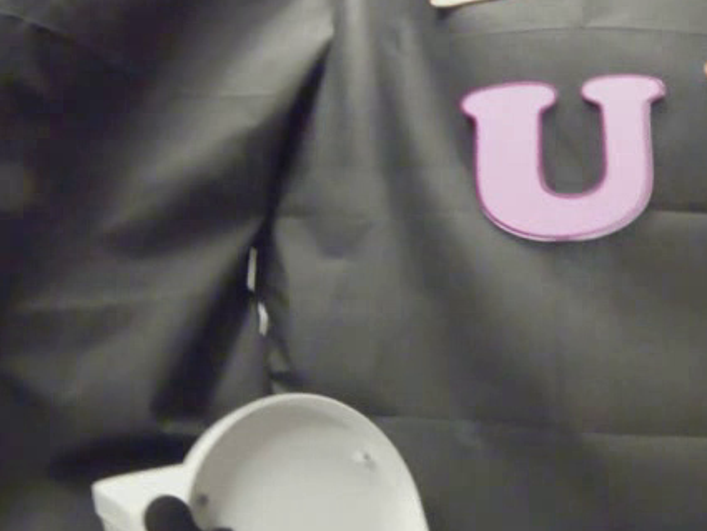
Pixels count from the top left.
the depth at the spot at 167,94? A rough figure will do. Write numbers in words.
seventy-nine centimetres
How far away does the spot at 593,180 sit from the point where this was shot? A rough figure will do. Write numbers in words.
seventy-three centimetres
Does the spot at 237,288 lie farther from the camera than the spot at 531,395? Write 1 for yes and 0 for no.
1
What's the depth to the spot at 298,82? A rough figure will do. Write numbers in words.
ninety-three centimetres
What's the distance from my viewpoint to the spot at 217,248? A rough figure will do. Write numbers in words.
eighty-three centimetres
